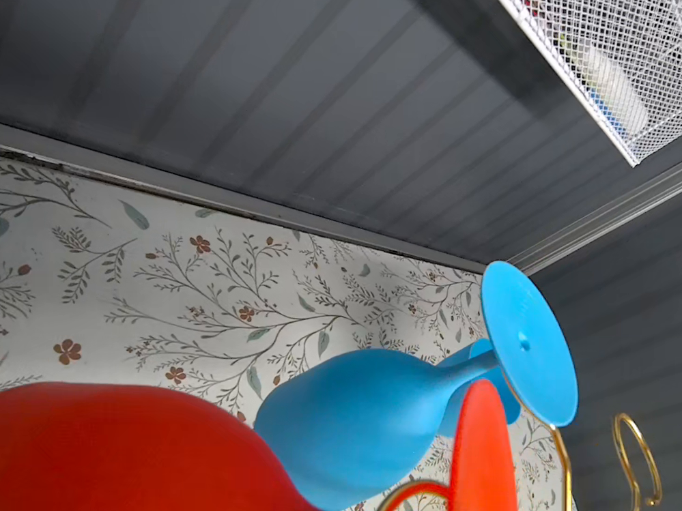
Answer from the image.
**Find the depth of the spot at pixel (445, 376). Answer in mm. Answer in JSON.**
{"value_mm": 227}

**Find the depth of the spot at pixel (520, 364). Answer in mm. Answer in JSON.**
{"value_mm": 182}

**Find the depth of the spot at pixel (224, 226). Answer in mm. Answer in JSON.**
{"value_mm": 521}

**Find the depth of the spot at pixel (188, 336). Answer in mm. Answer in JSON.**
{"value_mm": 441}

**Find the depth of the spot at pixel (603, 340). Answer in mm. Answer in JSON.**
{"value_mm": 772}

**Find the depth of the spot at pixel (164, 143). Answer in mm. Answer in JSON.**
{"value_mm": 502}

**Is it more than 100 mm from the camera to the spot at pixel (329, 420)? Answer in JSON.**
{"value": true}

**How far is the spot at pixel (329, 420) from the spot at pixel (520, 364) in mm? Answer in JSON.**
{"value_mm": 106}

